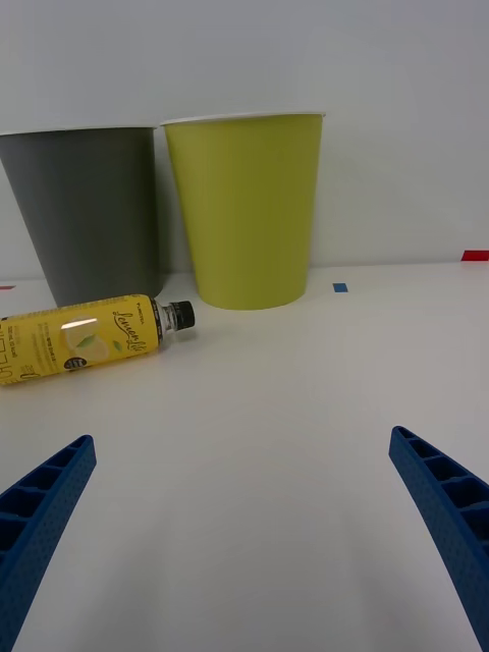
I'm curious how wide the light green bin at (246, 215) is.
16.9 cm

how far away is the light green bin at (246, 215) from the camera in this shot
47.2 cm

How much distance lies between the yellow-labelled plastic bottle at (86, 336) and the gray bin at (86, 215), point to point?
17.9 cm

